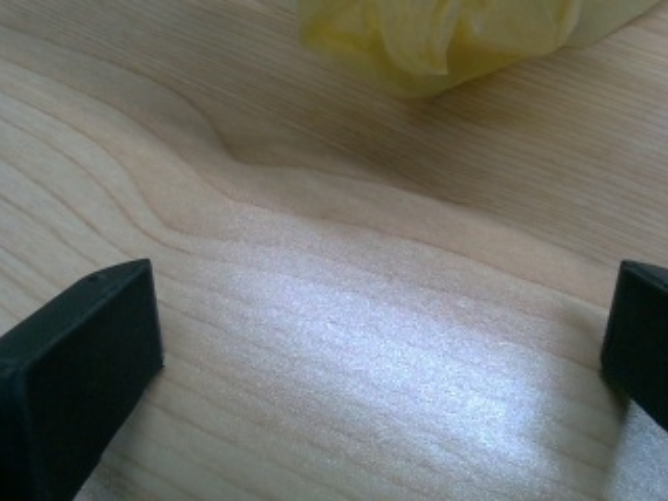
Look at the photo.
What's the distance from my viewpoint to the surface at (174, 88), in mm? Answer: 132 millimeters
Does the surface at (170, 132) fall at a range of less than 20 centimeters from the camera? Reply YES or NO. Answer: YES
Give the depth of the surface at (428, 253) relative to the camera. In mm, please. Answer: 108 millimeters
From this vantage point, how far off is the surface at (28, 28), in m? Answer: 0.145 meters
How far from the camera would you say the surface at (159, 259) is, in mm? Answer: 108 millimeters
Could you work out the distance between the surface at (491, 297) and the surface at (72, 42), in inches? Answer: 5.7 inches
